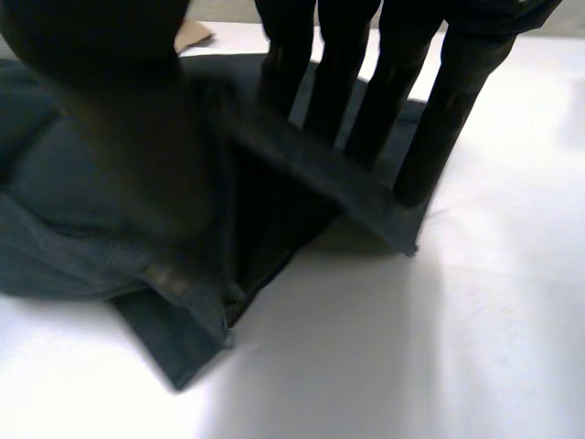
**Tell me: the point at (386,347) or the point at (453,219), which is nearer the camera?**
the point at (386,347)

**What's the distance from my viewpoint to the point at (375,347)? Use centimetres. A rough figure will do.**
18 centimeters

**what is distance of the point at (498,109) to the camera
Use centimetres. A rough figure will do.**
36 centimeters

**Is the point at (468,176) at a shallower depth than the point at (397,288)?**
no

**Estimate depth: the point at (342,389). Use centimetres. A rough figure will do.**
16 centimeters

